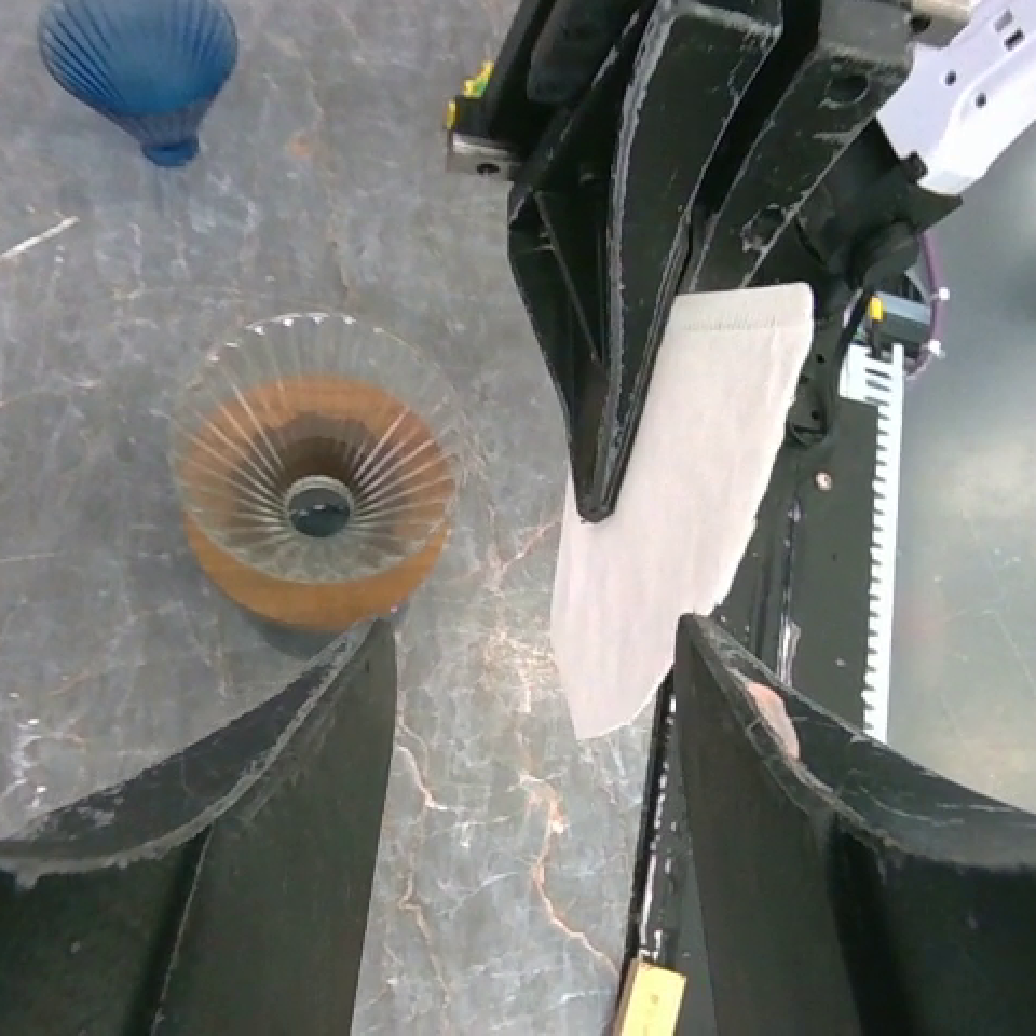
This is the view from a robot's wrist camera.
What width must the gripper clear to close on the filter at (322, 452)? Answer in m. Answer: It's about 0.096m across.
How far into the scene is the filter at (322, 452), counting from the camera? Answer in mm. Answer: The depth is 357mm.
